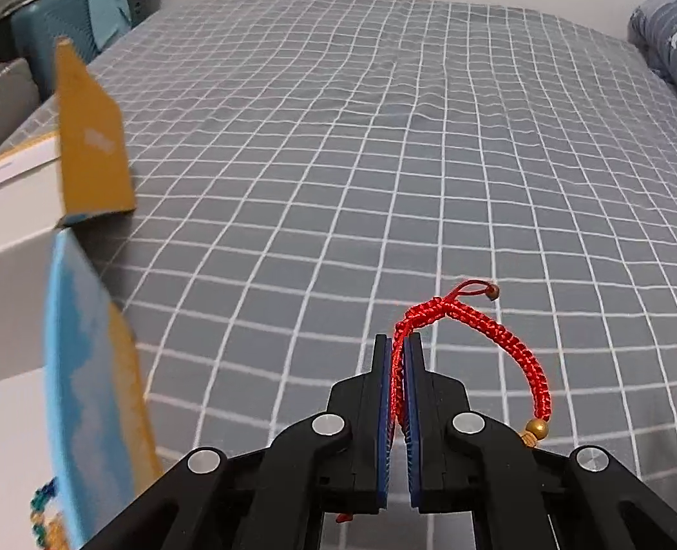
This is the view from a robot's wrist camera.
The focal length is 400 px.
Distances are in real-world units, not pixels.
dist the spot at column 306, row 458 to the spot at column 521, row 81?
76.9 cm
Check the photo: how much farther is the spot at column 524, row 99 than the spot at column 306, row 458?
About 51.2 cm.
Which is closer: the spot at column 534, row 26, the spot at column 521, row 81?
The nearer one is the spot at column 521, row 81.
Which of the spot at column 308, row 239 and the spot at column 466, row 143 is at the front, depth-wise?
It's the spot at column 308, row 239.
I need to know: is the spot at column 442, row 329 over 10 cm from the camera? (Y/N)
Y
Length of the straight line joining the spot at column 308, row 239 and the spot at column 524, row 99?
Just about 48.8 cm.
